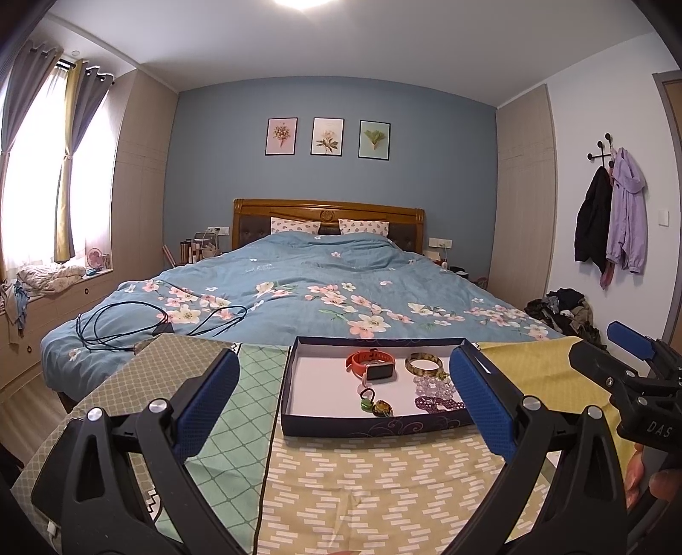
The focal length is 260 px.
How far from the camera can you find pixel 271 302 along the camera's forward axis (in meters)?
0.781

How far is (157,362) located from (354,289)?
2.712ft

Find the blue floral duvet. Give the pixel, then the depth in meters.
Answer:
[323,295], 0.854 meters

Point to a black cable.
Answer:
(127, 327)

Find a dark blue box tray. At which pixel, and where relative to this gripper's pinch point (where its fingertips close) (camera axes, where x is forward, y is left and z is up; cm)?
(375, 427), offset (10.9, -3.3, -12.4)

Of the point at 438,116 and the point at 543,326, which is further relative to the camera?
the point at 438,116

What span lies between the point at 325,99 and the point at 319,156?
62.6 cm

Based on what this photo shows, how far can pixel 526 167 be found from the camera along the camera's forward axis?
185.6 centimetres

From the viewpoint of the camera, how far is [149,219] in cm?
212.9

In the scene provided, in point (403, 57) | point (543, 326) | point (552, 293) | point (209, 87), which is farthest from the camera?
point (209, 87)

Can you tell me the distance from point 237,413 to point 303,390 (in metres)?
0.094

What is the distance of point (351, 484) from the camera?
17.9cm

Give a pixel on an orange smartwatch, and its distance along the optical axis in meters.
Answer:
[369,365], 0.348 meters

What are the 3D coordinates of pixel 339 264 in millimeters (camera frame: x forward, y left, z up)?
(1557, 23, 65)

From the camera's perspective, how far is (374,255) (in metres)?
1.905

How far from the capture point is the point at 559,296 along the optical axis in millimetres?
1339

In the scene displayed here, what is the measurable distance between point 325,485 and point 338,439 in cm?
6.4

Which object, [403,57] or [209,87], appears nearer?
[403,57]

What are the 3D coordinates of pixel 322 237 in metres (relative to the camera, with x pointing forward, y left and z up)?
(2.134, 0.178, 0.306)

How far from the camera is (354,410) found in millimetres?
289

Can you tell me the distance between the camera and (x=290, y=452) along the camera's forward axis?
21.3cm

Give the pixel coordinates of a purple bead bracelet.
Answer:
(437, 402)

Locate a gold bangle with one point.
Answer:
[424,364]
